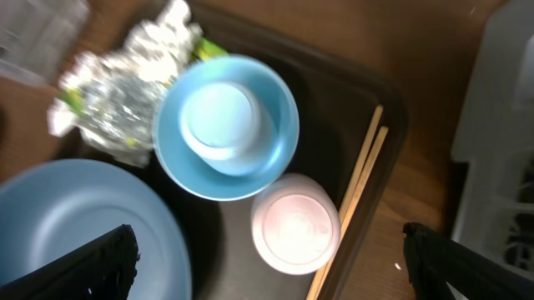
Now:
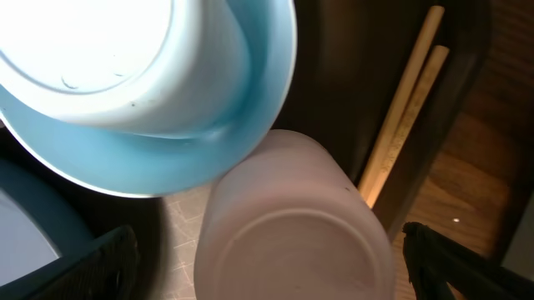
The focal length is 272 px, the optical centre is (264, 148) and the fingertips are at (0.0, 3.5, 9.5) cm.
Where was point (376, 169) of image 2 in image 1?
[350, 197]
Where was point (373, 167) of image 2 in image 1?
[347, 196]
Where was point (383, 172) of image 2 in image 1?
[354, 199]
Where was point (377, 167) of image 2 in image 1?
[350, 196]
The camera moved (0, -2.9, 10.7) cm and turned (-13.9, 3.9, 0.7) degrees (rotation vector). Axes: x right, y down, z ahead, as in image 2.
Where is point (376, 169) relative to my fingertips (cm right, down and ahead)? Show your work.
In image 1: (350, 197)
Lens distortion: small
Corrected for the turn = (350, 197) rotated by (13.9, -3.9, -0.7) degrees = (329, 129)
Parallax in x = 329 - 376 = -47 px
Pixels from centre = 329 - 264 = 65 px
Depth = (focal length * move right - pixels from centre * move ahead) / parallax = (272 * 0 - 65 * 10.7) / (-47) = (0 - 695.5) / (-47) = -695.5 / (-47) = 14.8 cm
Right of the camera = (x - centre x) * depth / focal length = (376 - 264) * 14.8 / 272 = 6.1 cm
Down from the camera = (y - centre y) * depth / focal length = (169 - 148) * 14.8 / 272 = 1.1 cm
From the fingertips = (right, down, depth) - fingertips = (6.1, 1.1, 14.8) - (0.0, 3.5, 9.5) = (6.1, -2.4, 5.3) cm
Would the fingertips close on that exact spot? no
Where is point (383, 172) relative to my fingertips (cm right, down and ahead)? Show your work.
In image 1: (354, 199)
Lens distortion: small
Corrected for the turn = (354, 199) rotated by (13.9, -3.9, -0.7) degrees = (333, 131)
Parallax in x = 333 - 383 = -50 px
Pixels from centre = 333 - 264 = 69 px
Depth = (focal length * move right - pixels from centre * move ahead) / parallax = (272 * 0 - 69 * 10.7) / (-50) = (0 - 738.3) / (-50) = -738.3 / (-50) = 14.8 cm
Right of the camera = (x - centre x) * depth / focal length = (383 - 264) * 14.8 / 272 = 6.5 cm
Down from the camera = (y - centre y) * depth / focal length = (172 - 148) * 14.8 / 272 = 1.3 cm
From the fingertips = (right, down, depth) - fingertips = (6.5, 1.3, 14.8) - (0.0, 3.5, 9.5) = (6.5, -2.2, 5.3) cm
Would the fingertips close on that exact spot? no
